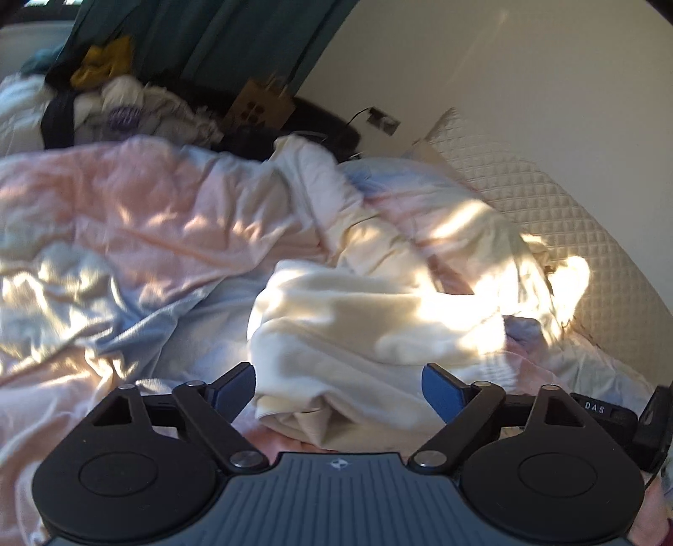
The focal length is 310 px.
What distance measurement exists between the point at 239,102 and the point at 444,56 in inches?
38.20

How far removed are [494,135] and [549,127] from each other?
0.253 meters

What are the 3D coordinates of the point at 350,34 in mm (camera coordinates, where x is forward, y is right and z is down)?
(1296, 33, -1445)

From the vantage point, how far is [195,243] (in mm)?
402

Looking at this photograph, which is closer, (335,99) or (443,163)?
(443,163)

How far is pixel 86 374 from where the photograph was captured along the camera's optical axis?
229mm

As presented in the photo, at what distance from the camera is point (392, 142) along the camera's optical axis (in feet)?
4.182

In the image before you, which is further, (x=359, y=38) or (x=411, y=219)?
(x=359, y=38)

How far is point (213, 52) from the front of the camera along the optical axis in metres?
1.074

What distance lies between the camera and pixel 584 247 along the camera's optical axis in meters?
1.038

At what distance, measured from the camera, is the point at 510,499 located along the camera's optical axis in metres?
0.044

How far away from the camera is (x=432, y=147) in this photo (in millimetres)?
1171

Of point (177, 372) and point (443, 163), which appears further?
point (443, 163)

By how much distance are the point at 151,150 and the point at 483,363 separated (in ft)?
2.200

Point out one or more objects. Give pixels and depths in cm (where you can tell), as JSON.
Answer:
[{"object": "brown paper bag", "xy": [263, 103], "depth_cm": 122.6}, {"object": "cream sweatshirt", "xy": [358, 328]}, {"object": "quilted headboard", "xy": [568, 227], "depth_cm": 106.1}]

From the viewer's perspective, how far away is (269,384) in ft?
1.016

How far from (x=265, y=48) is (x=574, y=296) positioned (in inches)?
75.46

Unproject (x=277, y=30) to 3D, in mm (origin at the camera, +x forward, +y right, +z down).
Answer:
(1169, -350, -1377)
